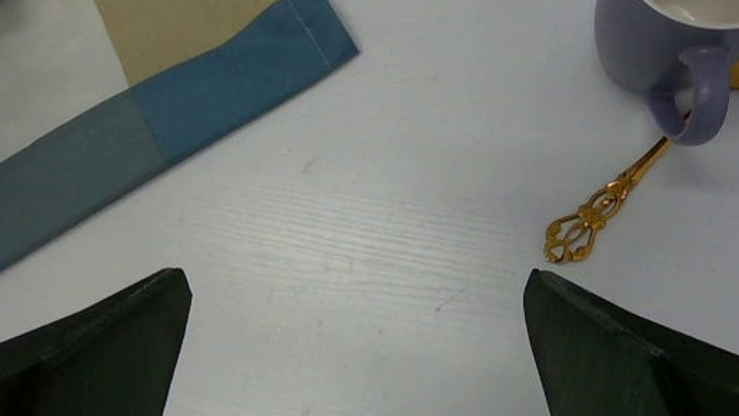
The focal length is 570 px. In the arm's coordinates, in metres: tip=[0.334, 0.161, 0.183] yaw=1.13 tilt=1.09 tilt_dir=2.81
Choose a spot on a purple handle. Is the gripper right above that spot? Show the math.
Purple handle: pixel (708, 62)
Going straight down, the gripper lands at: (422, 308)
Error right in the image ≈ 0.131 m
Error up in the image ≈ 0.096 m
Image right, in the arm's axes = (cos(yaw), sin(yaw)) = (cos(1.13), sin(1.13)) = (0.427, 0.904)
Image up, in the arm's axes = (-sin(yaw), cos(yaw)) = (-0.904, 0.427)
Move = error right · image right + error up · image up = 0.131 · (0.427, 0.904) + 0.096 · (-0.904, 0.427) = (-0.031, 0.159) m
Goal = tip + move = (0.334, 0.161) + (-0.031, 0.159) = (0.303, 0.320) m
Distance to move = √((-0.031)² + 0.159²) = 0.162 m
Lined up (within 0.02 m)? 0.162 ≥ 0.02, so no
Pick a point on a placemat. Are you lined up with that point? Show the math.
Placemat: pixel (162, 17)
Going straight down, the gripper lands at: (422, 308)
Error right in the image ≈ -0.177 m
Error up in the image ≈ 0.204 m
Image right, in the arm's axes = (cos(yaw), sin(yaw)) = (cos(1.13), sin(1.13)) = (0.427, 0.904)
Image up, in the arm's axes = (-sin(yaw), cos(yaw)) = (-0.904, 0.427)
Move = error right · image right + error up · image up = -0.177 · (0.427, 0.904) + 0.204 · (-0.904, 0.427) = (-0.260, -0.073) m
Goal = tip + move = (0.334, 0.161) + (-0.260, -0.073) = (0.074, 0.088) m
Distance to move = √((-0.260)² + (-0.073)²) = 0.270 m
Lined up (within 0.02 m)? 0.270 ≥ 0.02, so no
